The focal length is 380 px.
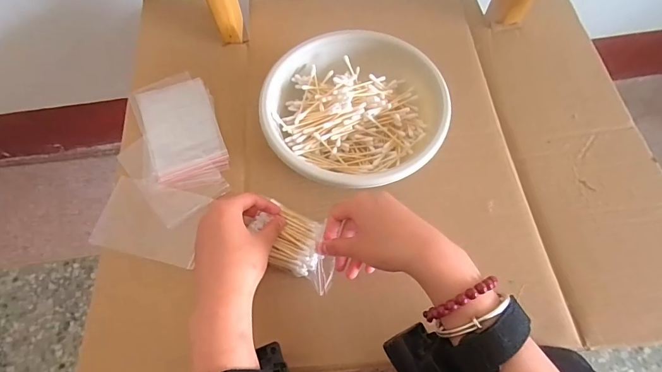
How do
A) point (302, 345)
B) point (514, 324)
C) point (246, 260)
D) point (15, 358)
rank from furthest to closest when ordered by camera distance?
1. point (15, 358)
2. point (302, 345)
3. point (246, 260)
4. point (514, 324)

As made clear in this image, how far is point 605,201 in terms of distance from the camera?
0.403 metres

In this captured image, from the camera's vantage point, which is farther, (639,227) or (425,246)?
(639,227)

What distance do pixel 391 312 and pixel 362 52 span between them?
0.958 feet

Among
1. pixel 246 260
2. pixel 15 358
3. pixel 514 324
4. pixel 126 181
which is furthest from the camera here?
pixel 15 358

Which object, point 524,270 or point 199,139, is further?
point 199,139

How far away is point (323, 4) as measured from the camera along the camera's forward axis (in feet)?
1.822

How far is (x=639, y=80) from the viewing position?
1.053 meters

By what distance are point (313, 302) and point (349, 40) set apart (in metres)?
0.297

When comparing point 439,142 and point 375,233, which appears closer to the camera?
point 375,233

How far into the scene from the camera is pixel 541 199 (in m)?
0.416

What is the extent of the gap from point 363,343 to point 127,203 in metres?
0.290

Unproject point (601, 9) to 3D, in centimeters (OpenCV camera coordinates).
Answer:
(94.5, -62.0, 133.9)

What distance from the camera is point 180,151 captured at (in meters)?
0.448

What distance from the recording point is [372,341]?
34.2cm

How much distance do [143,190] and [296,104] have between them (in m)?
0.197

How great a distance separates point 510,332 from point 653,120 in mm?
1083

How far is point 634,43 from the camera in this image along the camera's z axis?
4.253 ft

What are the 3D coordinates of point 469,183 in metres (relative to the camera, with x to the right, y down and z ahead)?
(0.156, -0.003, 0.432)

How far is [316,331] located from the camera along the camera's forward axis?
36.1 centimetres

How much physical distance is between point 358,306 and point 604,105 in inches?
15.01

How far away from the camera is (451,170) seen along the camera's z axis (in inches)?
17.56

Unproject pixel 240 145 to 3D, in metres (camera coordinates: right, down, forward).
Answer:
(-0.108, -0.048, 0.458)
